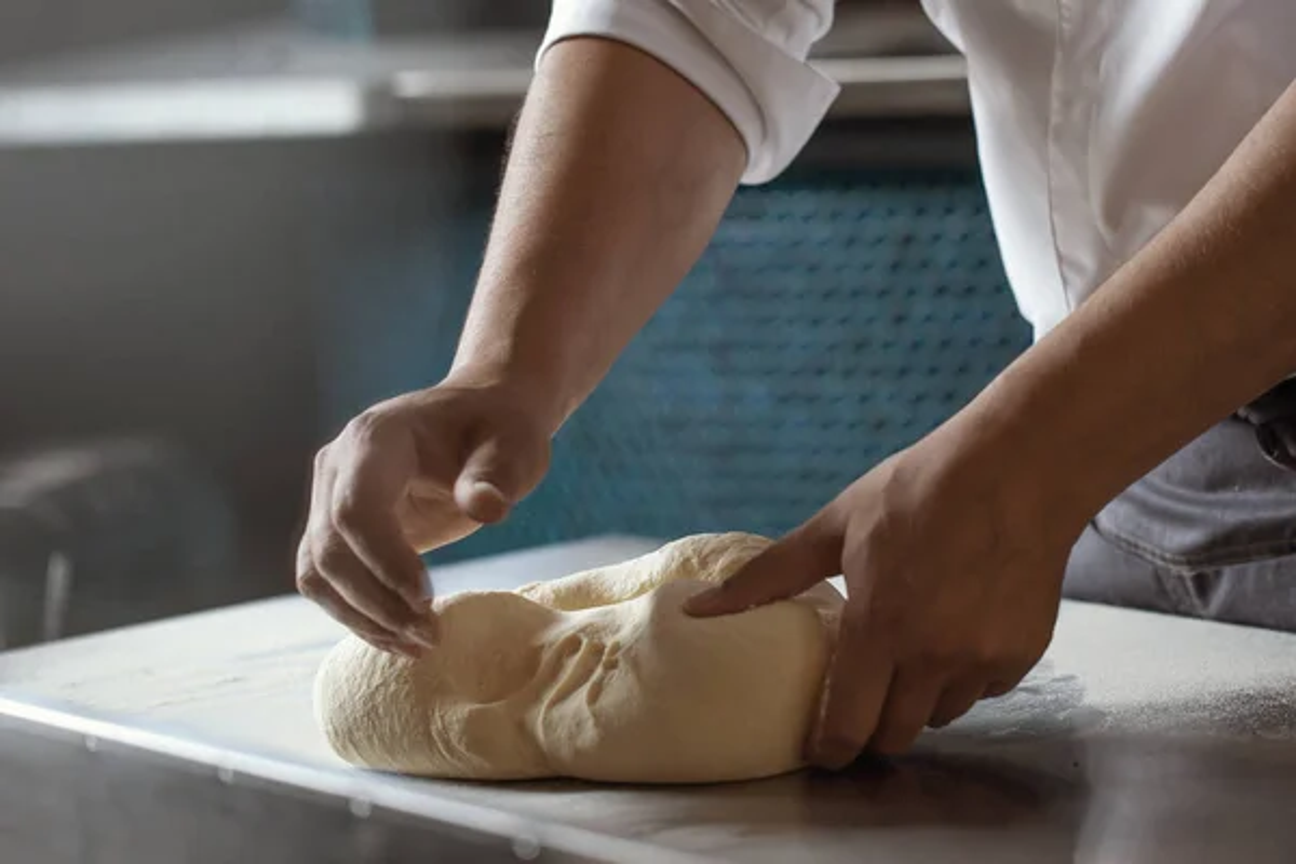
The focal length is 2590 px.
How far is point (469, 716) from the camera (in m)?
1.25
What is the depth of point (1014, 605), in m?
1.22
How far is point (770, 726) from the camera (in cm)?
124.5
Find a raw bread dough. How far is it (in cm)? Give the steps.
Pixel: (592, 681)
Edge pixels: (316, 711), (826, 655)
Size in the image = sqrt((826 - 316)^2 + (711 - 655)^2) = 513 px
True size ≈ 25.0 cm
Depth = focal length * true size / size in the image = 2590 * 25.0 / 513 = 126.2 cm
